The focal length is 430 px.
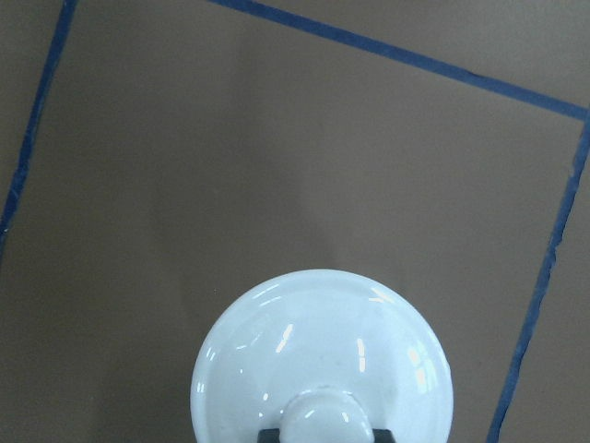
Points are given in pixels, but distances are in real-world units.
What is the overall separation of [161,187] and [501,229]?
25.7 centimetres

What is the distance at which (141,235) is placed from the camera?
31.7 centimetres

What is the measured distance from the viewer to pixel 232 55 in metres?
0.317

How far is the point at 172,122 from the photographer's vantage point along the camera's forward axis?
317 millimetres

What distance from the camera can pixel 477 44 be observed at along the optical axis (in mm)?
323

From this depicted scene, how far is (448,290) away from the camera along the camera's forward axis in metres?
0.325

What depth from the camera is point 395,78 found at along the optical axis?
321 millimetres

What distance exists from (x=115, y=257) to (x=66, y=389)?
0.105m

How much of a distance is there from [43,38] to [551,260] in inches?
16.33

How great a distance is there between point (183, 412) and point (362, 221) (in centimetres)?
19.6

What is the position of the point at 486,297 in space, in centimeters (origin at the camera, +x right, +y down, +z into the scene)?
(14.5, 5.6, 32.6)

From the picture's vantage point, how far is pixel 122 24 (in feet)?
1.030

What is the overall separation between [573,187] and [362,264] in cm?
17.3

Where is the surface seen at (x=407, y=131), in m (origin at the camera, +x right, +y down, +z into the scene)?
(0.084, -0.069, 0.322)

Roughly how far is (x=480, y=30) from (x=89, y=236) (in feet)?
1.082

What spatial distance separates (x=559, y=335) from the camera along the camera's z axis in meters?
0.329

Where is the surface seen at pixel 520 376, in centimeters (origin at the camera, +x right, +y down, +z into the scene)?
(17.3, 11.7, 32.8)

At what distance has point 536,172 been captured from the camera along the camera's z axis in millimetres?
326
